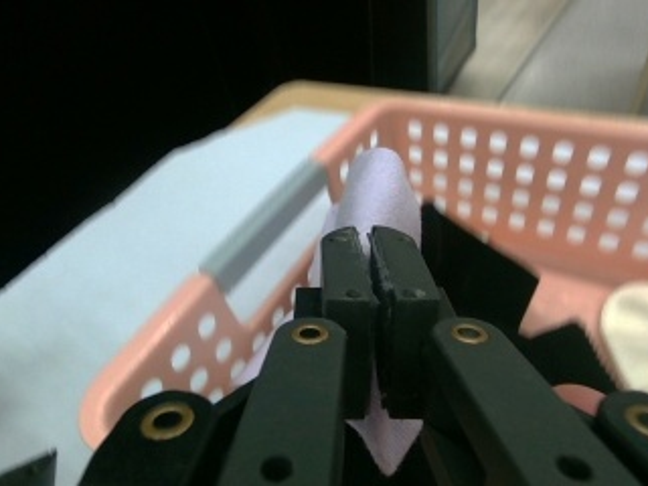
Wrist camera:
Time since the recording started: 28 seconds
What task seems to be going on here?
The gripper seems to be picking up or placing a pale purple cloth at a basket.
What's the distance to the spot @ <478, 268> from the camera position, in cm? A rough figure will do.
20
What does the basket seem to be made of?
Pink plastic
How far back is the spot at <15, 65> relative to the spot at <501, 256>, as seen by the camera, in cm? A rough figure will do.
63
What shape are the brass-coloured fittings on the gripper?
They are round rings with a hole in the middle.
I need to know: is the spot at <426, 33> over 300 centimeters from the camera? True or false?
False.
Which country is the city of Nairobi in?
Nairobi is in Kenya.
Tell me how far into the scene the spot at <588, 298> sits, measured from the camera. Give it in cm. A rough figure will do.
22
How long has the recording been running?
28 seconds
